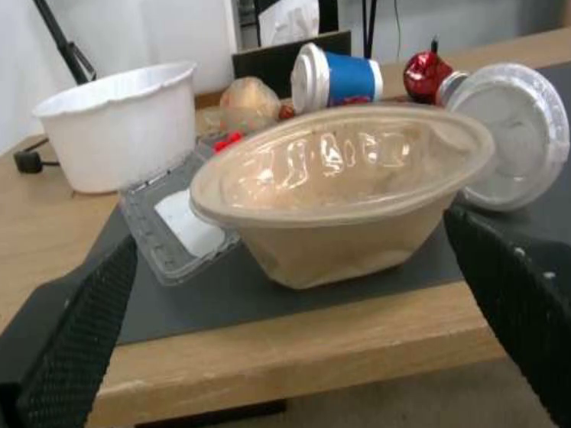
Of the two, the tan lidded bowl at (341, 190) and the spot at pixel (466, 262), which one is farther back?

the tan lidded bowl at (341, 190)

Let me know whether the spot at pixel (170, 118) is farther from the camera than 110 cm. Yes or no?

no

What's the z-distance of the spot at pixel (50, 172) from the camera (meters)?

0.586 m

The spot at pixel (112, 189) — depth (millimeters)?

480 mm

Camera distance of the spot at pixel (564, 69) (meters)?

0.622 m

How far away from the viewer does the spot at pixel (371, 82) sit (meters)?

0.555 m

